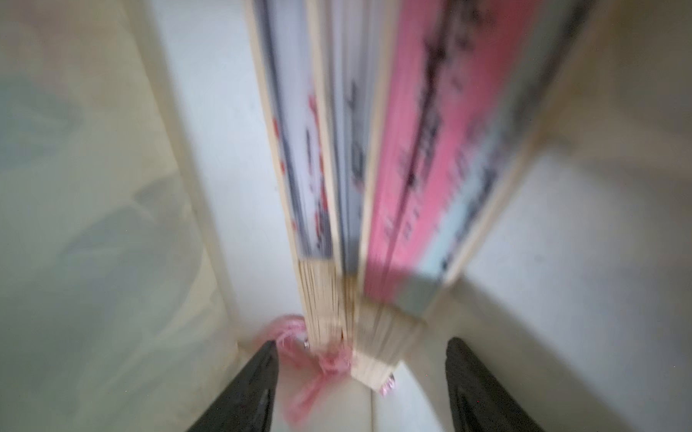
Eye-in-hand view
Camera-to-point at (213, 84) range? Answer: 9.8 centimeters.
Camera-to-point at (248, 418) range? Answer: 8.1 centimeters.
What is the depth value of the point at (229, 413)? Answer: 7.1 centimeters.
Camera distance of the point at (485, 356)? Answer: 9.3 centimeters.
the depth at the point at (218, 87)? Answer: 9.8 centimeters.
